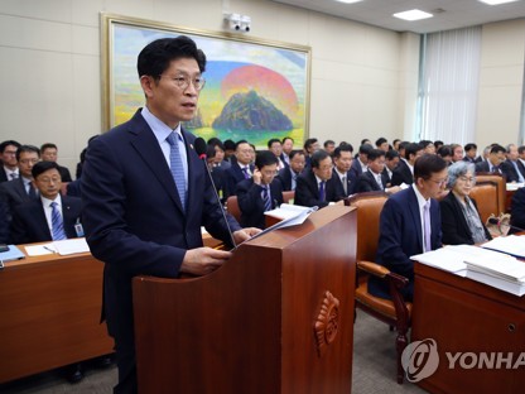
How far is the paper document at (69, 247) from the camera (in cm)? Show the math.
Opposite edges: (50, 249), (87, 244)
Real size ≈ 21.8 cm
Apparent size = √((87 - 50)² + (249 - 244)²) = 37 px
Focal length ≈ 440 px
Depth = focal length · real size / apparent size = 440 · 21.8 / 37 = 259.2 cm
